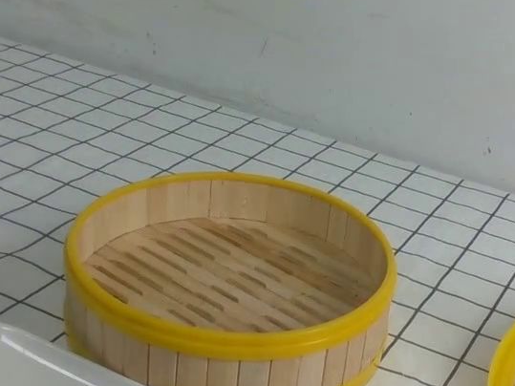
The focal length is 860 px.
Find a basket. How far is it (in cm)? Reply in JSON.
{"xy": [233, 269], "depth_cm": 62.5}
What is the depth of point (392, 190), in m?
0.819
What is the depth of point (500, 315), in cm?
65.5
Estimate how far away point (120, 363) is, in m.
0.518
